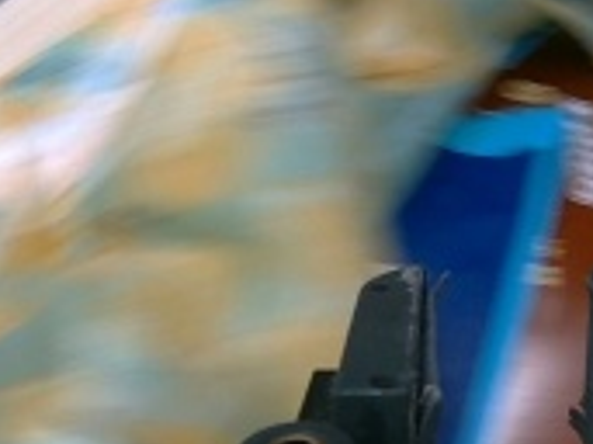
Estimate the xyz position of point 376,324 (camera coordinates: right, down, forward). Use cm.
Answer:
(1.0, 1.2, 8.9)

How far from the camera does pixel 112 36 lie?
385 millimetres

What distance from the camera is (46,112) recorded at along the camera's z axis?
363 millimetres

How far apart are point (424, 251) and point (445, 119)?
0.146ft

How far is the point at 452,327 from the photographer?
0.618 ft

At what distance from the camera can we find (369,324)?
0.292 ft

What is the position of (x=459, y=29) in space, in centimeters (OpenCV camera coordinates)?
(4.9, -5.8, 22.6)

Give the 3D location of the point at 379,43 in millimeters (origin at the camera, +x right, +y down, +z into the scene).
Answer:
(26, -55, 234)

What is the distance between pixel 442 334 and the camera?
18.8cm

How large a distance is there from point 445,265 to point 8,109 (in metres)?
0.245

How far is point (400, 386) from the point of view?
0.243 ft

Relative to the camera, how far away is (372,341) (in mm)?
84

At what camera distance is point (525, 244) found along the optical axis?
0.643ft

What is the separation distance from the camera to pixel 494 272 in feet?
0.634
